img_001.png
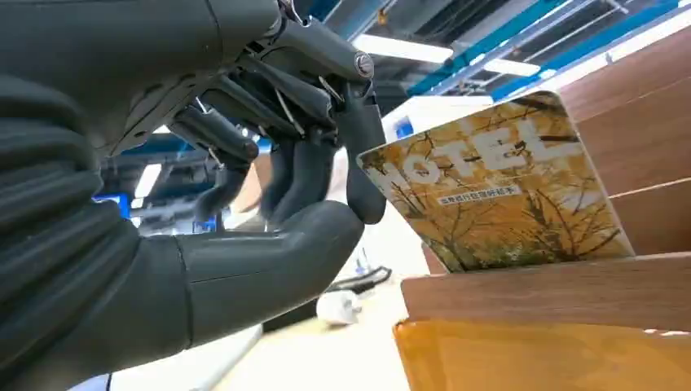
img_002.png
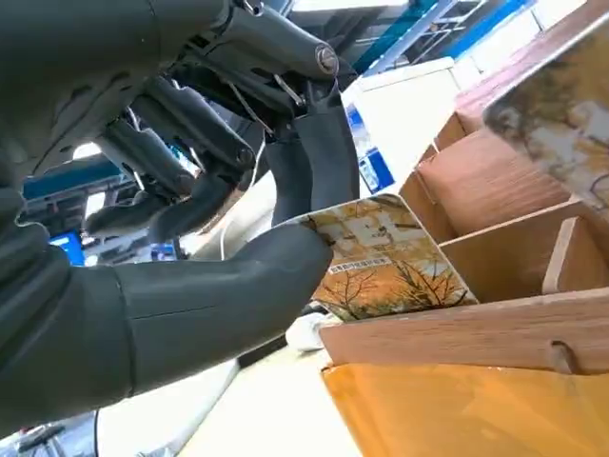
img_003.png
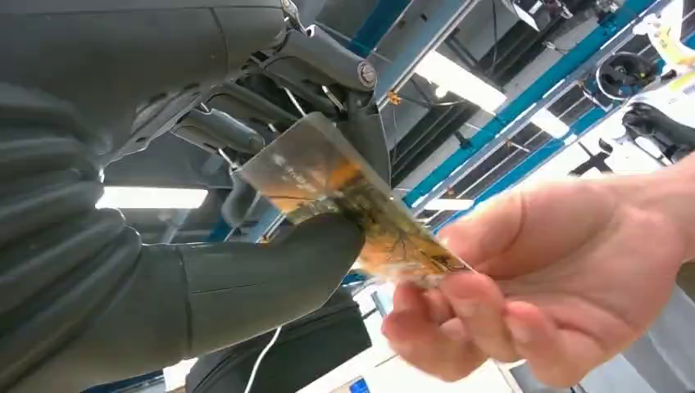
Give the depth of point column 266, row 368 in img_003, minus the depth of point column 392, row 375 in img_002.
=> 30.5 centimeters
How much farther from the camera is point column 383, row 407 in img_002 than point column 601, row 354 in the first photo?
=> 5.9 centimeters
